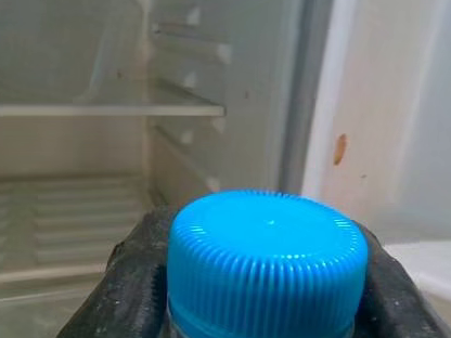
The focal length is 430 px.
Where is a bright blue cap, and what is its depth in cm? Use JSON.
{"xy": [268, 265], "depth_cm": 5.8}
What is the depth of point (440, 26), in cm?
22.4
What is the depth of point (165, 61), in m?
0.529
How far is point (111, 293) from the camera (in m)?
0.065
